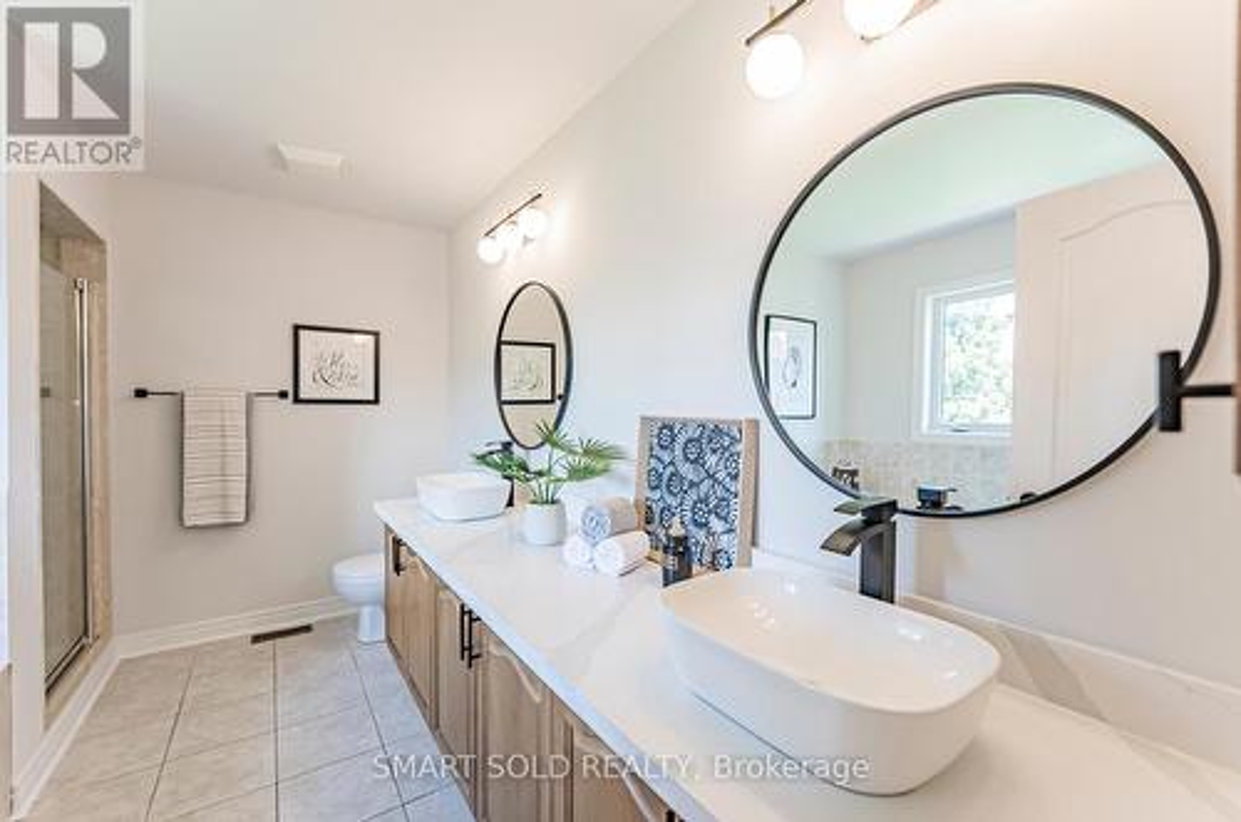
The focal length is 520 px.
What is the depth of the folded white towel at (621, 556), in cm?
149.7
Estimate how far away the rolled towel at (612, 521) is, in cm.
157.2
